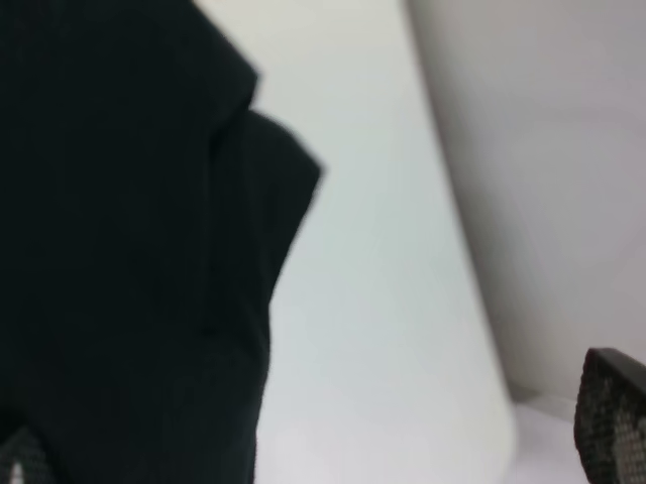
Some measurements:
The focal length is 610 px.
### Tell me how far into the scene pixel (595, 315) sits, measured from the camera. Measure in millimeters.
386 mm

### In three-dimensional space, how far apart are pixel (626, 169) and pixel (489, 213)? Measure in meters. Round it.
0.09 m

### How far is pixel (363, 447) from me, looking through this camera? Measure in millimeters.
385 mm

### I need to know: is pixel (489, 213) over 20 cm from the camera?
Yes

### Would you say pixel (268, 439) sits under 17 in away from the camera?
Yes

